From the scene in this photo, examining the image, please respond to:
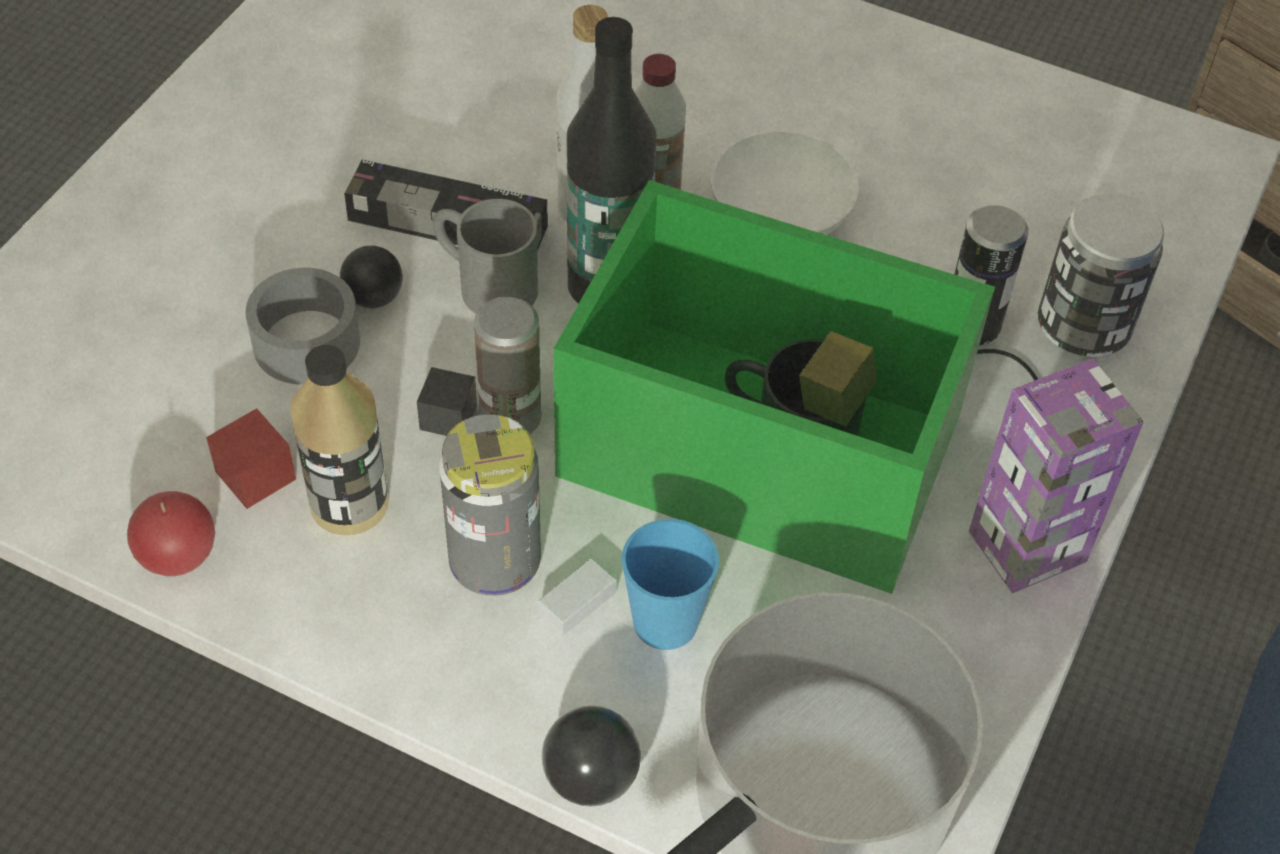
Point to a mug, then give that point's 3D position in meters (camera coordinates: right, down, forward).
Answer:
(493, 236), at (-0.134, -0.174, 1.669)

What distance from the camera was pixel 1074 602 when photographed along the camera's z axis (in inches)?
58.80

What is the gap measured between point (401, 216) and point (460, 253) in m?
0.11

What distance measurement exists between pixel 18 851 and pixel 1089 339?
1438 millimetres

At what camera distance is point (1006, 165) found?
179.9cm

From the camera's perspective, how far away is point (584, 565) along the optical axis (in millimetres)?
1477

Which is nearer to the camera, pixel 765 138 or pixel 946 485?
pixel 946 485

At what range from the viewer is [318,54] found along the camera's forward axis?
186.8cm

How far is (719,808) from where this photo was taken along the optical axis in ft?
4.28

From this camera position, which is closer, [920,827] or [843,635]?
[920,827]

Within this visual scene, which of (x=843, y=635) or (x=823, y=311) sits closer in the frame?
(x=843, y=635)

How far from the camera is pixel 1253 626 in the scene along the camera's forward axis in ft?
8.14

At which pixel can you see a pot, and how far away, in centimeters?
(833, 733), 141.0 centimeters

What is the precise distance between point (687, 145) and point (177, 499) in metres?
0.64

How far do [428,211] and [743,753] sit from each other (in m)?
0.60

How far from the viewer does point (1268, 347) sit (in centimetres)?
278.4

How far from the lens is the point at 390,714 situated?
1.41 metres

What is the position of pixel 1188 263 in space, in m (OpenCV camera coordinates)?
(0.518, -0.154, 1.726)

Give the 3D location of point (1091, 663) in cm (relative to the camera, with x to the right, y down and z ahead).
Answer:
(60.2, 31.5, 243.9)
